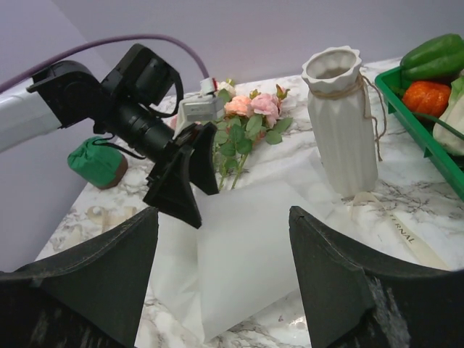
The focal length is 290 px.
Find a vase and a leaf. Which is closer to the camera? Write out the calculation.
Vase: at (338, 105), depth ≈ 34.4 cm
Leaf: at (272, 138), depth ≈ 64.8 cm
Depths: 34.4 < 64.8
Closer: vase
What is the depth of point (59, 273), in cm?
6.9
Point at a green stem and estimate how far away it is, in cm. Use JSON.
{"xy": [245, 156], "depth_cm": 63.4}
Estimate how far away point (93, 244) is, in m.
0.095
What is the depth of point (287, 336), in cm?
40.0
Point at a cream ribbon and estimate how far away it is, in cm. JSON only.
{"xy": [419, 248], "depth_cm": 39.8}
